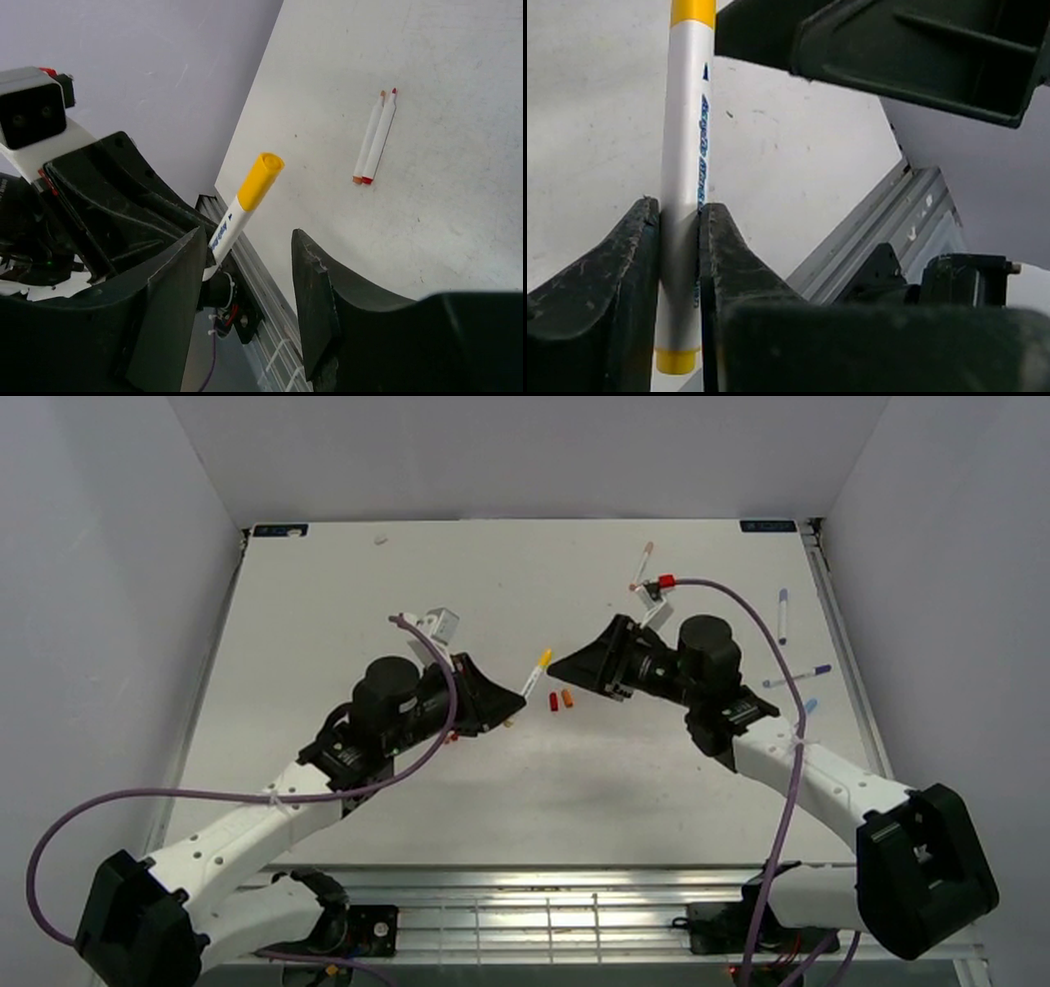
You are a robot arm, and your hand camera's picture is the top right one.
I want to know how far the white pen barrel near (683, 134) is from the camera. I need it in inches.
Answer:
5.6 in
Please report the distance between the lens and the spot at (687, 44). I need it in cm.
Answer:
14.4 cm
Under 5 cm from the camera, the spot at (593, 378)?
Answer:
no
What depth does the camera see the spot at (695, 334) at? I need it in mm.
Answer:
143 mm
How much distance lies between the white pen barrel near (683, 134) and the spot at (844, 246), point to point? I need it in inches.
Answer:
18.1 in
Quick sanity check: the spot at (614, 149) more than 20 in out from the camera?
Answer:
no
